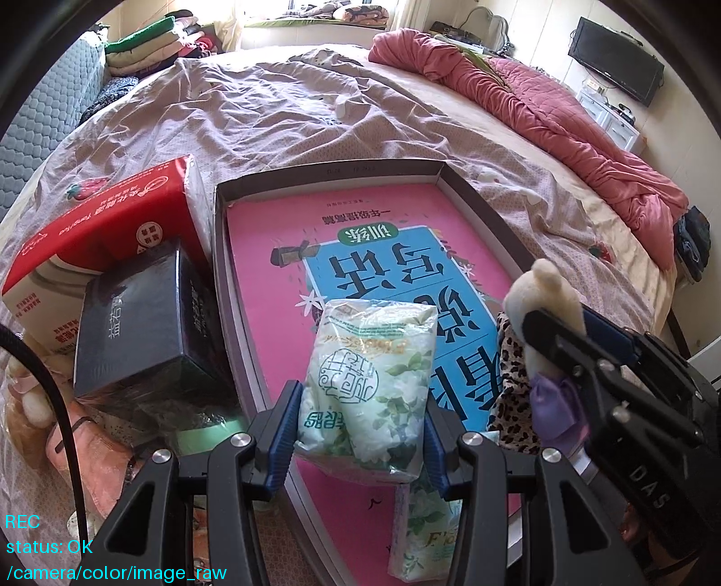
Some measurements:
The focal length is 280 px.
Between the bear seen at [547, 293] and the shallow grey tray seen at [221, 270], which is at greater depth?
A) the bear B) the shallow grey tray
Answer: B
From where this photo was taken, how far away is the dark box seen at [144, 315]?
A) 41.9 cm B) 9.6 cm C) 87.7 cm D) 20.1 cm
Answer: B
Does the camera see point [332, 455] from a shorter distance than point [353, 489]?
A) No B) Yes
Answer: B
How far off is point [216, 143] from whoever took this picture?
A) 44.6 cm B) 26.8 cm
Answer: B
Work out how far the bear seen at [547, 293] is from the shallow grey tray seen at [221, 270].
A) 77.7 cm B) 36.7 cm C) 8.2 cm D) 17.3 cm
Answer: D
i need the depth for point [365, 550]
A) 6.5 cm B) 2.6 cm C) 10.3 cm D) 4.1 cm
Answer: C
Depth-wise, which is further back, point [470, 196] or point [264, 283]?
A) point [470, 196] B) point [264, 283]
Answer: A
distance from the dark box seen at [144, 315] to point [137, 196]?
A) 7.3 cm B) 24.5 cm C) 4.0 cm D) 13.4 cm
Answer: A
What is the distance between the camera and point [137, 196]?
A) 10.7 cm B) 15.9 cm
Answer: A
